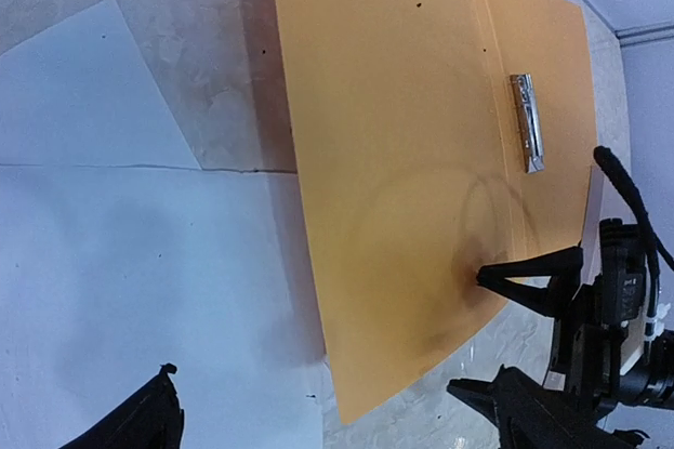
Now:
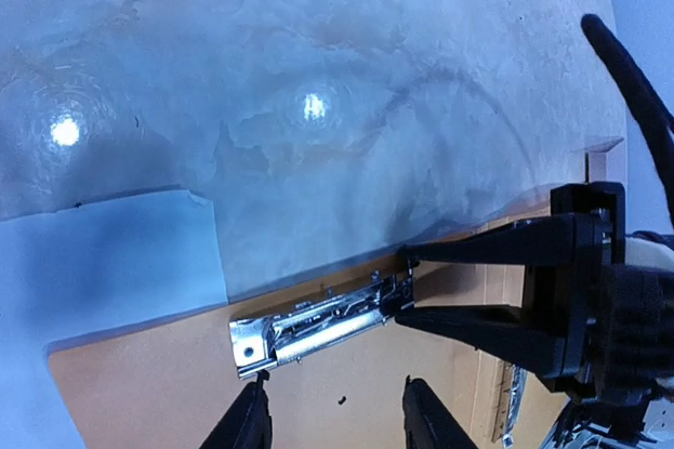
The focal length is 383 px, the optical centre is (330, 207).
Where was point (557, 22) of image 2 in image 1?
[563, 103]
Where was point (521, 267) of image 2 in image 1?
hidden
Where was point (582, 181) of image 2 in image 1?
[577, 232]
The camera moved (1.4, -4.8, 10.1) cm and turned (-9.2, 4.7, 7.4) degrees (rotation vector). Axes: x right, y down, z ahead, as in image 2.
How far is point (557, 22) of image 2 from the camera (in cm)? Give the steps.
Same point in image 1: (563, 103)
Lens distortion: too large to triangulate
Depth ~ 29.4 cm
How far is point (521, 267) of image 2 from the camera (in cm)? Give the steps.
Same point in image 1: hidden, so can't triangulate
Depth ~ 26.3 cm
